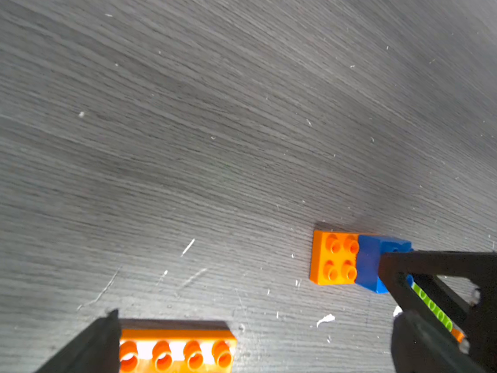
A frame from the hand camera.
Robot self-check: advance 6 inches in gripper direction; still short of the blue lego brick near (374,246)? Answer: No
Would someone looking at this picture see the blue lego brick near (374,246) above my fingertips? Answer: Yes.
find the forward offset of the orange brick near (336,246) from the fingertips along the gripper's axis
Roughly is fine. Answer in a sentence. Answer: To be level with the orange brick near (336,246), the gripper must still advance 4 inches.
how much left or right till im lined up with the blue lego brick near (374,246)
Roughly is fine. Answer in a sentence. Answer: Seen from the wrist camera, the blue lego brick near (374,246) is offset from the fingertips by 3 inches right.
